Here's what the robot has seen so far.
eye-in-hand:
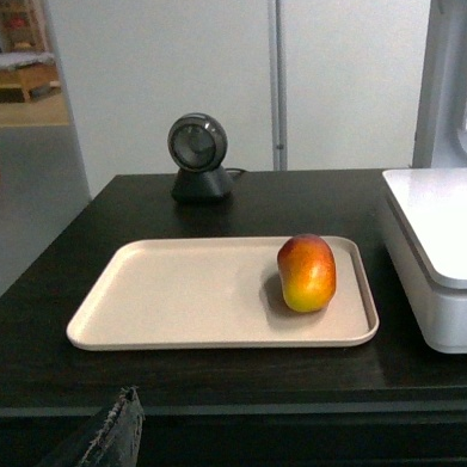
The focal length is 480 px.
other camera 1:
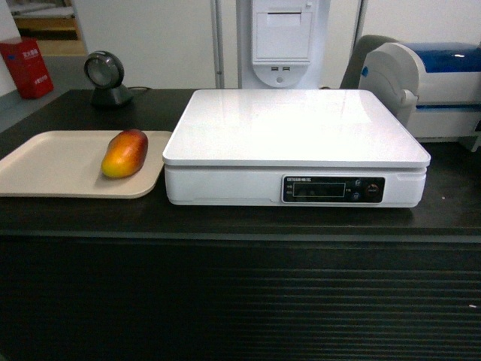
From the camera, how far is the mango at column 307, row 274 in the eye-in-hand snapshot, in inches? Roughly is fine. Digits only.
19

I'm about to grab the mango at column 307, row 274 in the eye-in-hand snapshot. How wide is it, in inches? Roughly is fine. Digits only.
2

